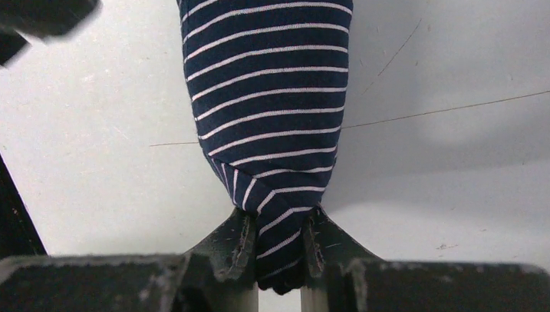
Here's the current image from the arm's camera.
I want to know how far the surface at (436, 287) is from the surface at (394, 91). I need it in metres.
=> 0.115 metres
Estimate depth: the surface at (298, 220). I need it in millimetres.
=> 104 millimetres
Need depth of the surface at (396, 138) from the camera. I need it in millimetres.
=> 141 millimetres
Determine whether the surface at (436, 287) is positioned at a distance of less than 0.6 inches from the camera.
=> no
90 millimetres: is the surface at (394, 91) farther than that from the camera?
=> yes
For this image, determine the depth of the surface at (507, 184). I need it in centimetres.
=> 13.9 centimetres
